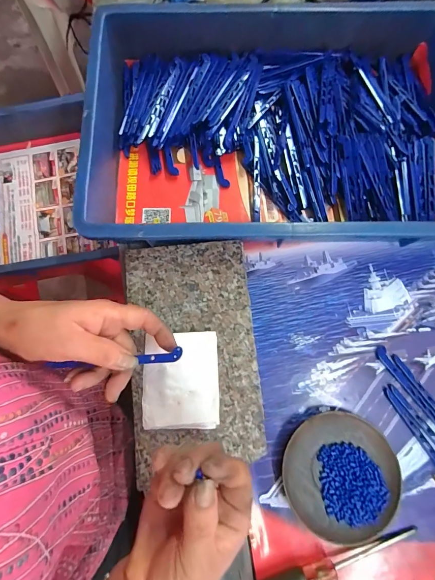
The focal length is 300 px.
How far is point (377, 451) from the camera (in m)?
0.30
